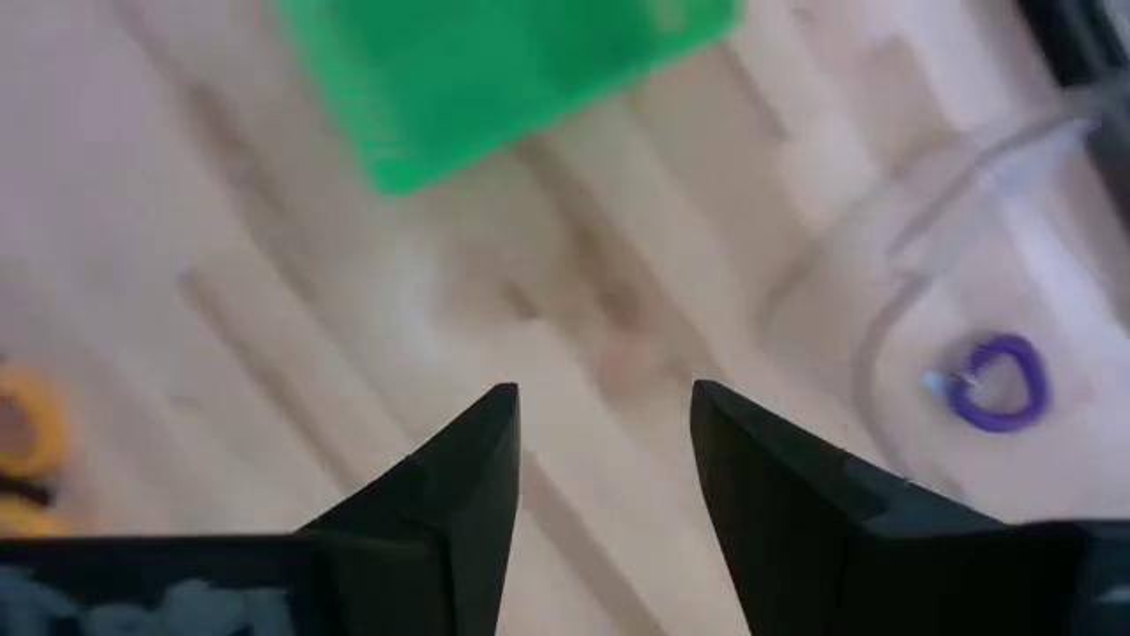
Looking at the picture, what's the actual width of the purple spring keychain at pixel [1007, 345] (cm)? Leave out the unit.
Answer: 5
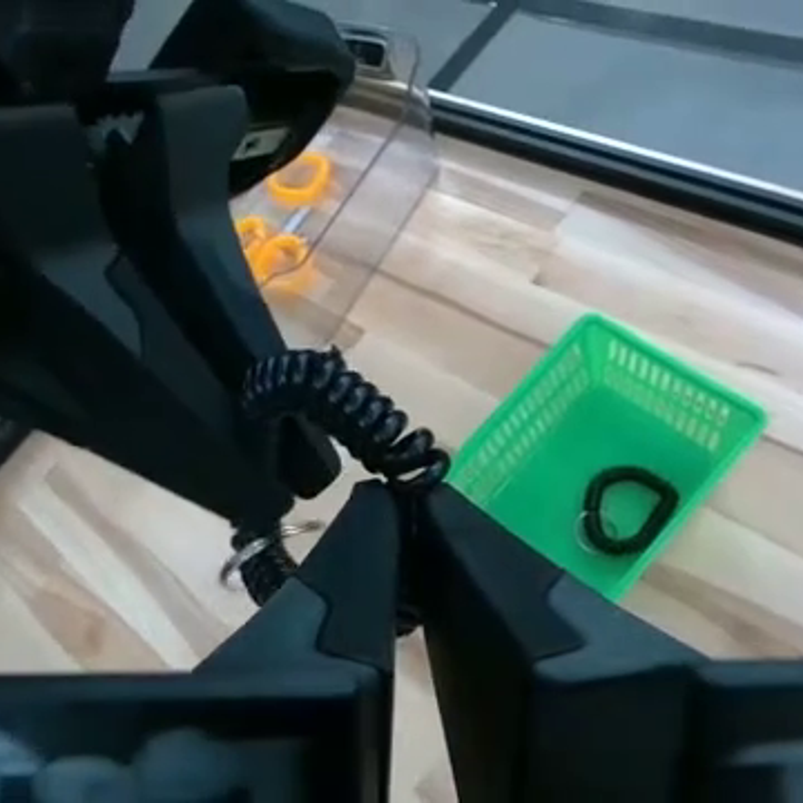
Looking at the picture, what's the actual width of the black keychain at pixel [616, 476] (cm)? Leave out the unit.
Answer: 5
